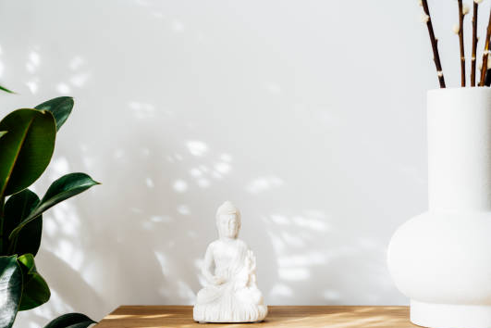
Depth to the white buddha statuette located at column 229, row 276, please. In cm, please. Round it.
99 centimeters

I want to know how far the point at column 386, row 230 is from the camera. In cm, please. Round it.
111 centimeters

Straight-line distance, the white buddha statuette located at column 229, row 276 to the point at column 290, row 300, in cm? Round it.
16 centimeters

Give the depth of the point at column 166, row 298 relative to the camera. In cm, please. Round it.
113 centimeters

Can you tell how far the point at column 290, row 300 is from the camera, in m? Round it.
1.12 meters

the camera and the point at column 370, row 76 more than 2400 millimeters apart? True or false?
false

